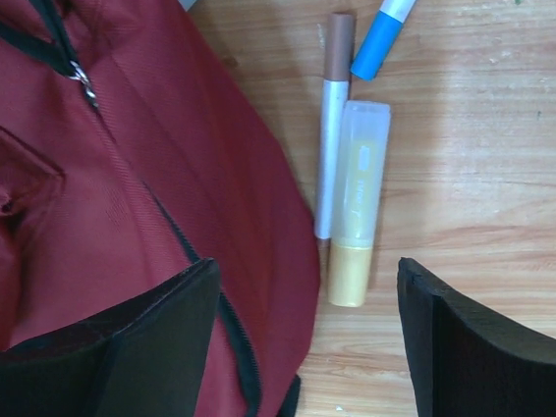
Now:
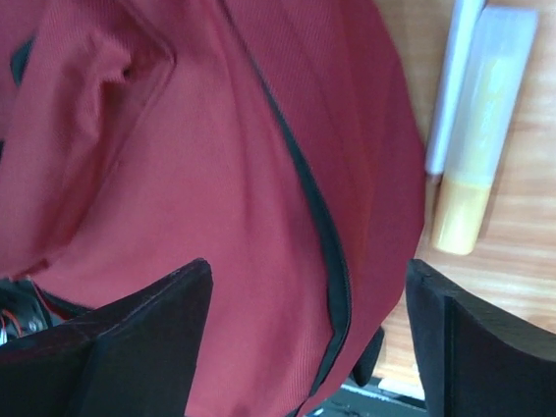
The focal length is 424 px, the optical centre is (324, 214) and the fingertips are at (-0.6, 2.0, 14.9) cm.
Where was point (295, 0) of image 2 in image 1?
[175, 124]
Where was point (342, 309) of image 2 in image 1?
[250, 372]
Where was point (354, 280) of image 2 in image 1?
[258, 346]
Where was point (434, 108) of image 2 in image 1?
[316, 184]
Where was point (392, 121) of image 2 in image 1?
[279, 201]
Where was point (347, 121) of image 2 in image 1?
[233, 219]
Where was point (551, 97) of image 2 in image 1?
[412, 168]
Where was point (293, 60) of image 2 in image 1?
[178, 179]
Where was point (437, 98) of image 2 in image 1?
[318, 176]
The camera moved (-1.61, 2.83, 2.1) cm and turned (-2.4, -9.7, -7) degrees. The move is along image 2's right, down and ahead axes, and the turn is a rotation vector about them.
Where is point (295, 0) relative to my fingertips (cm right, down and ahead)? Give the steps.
In image 1: (175, 124)
Lens distortion: small
Corrected for the turn = (175, 124) rotated by (2.4, 9.7, 7) degrees = (263, 97)
Shift in y = 97 − 0 = 97 px
Pixels from centre = 97 − 214 = -117 px
Depth = (focal length × move down − pixels from centre × move ahead) ÷ shift = (424 × 2.83 − (-117) × 2.1) ÷ 97 = (1199.92 − (-245.7)) ÷ 97 = 1445.62 ÷ 97 = 14.9 cm
Right of the camera = (x − centre x) × depth ÷ focal length = (295 − 324) × 14.9 ÷ 424 = -1.0 cm
Down from the camera = (y − centre y) × depth ÷ focal length = (0 − 214) × 14.9 ÷ 424 = -7.5 cm
From the fingertips = (right, down, depth) − fingertips = (-1.0, -7.5, 14.9) − (-0.6, 2.0, 14.9) = (-0.4, -9.5, 0.0) cm
Between the fingers? no
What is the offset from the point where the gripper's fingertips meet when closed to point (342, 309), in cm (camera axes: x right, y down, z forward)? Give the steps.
In image 1: (250, 372)
Lens distortion: small
Corrected for the turn = (250, 372) rotated by (2.4, 9.7, 7) degrees = (306, 344)
Shift in x = 306 − 342 = -36 px
Pixels from centre = 306 − 324 = -18 px
Depth = (focal length × move right − pixels from centre × move ahead) ÷ shift = (424 × (-1.61) − (-18) × 2.1) ÷ (-36) = (-682.64 − (-37.8)) ÷ (-36) = -644.84 ÷ (-36) = 17.9 cm
Right of the camera = (x − centre x) × depth ÷ focal length = (342 − 324) × 17.9 ÷ 424 = 0.8 cm
Down from the camera = (y − centre y) × depth ÷ focal length = (309 − 214) × 17.9 ÷ 424 = 4.0 cm
From the fingertips = (right, down, depth) − fingertips = (0.8, 4.0, 17.9) − (-0.6, 2.0, 14.9) = (1.4, 2.0, 3.0) cm
Between the fingers? no
